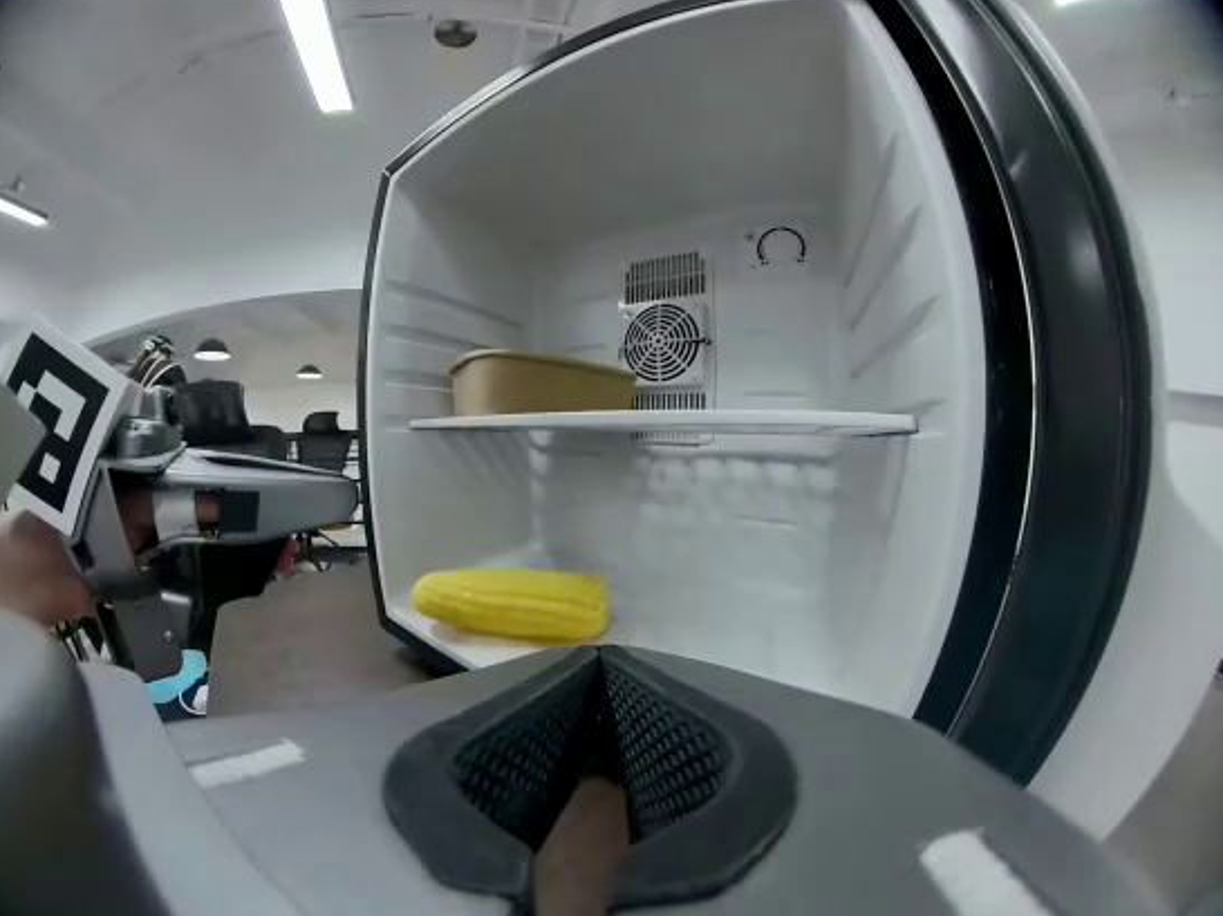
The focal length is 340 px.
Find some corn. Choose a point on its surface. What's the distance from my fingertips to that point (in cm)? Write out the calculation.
Where the fingertips would meet: at (580, 628), depth: about 10.7 cm
Corn: at (511, 603), depth: about 23.0 cm
Forward = object depth - fingertip depth = 23.0 - 10.7 = 12.3 cm
Right of the fingertips: about -5.7 cm
Down from the fingertips: about 4.3 cm
Distance = sqrt(forward^2 + right^2 + down^2) = sqrt(12.3^2 + (-5.7)^2 + 4.3^2) = 14.2 cm
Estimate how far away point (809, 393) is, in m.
0.28
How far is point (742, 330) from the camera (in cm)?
30.4
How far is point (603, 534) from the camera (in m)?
0.40
